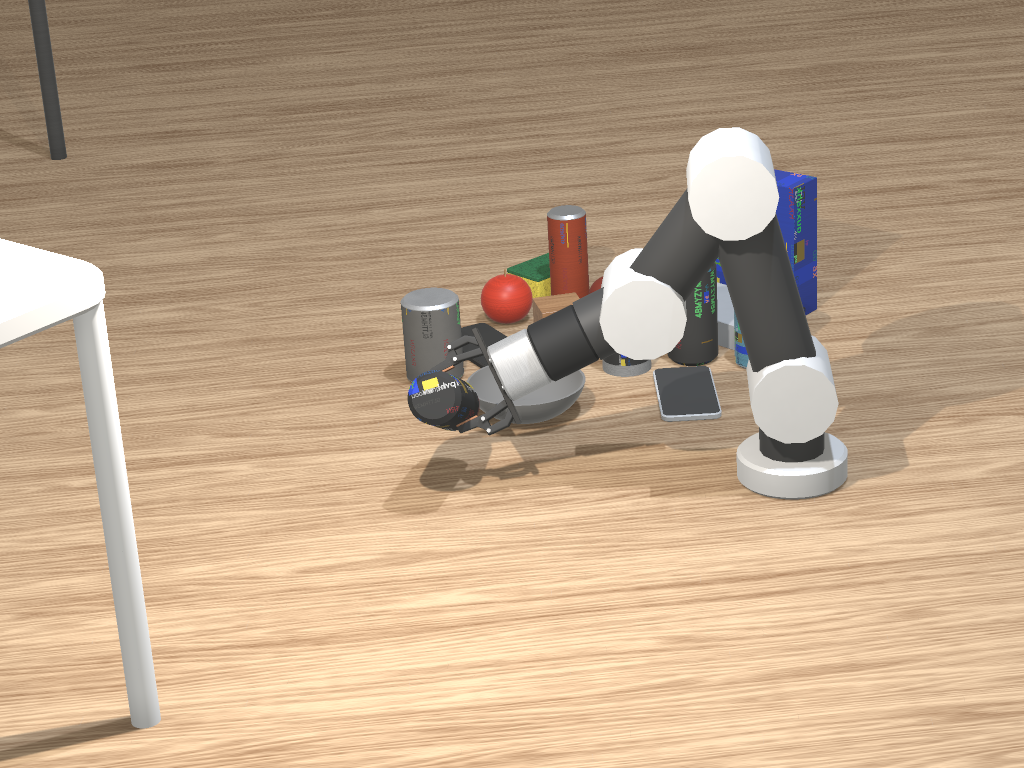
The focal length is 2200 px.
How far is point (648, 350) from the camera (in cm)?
242.8
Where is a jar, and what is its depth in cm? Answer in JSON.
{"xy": [442, 400], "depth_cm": 242.2}
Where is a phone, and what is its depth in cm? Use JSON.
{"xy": [686, 394], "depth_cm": 271.4}
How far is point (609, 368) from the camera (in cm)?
280.3
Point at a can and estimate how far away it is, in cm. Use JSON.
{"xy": [568, 250], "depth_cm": 299.1}
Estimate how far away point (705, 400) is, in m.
2.694
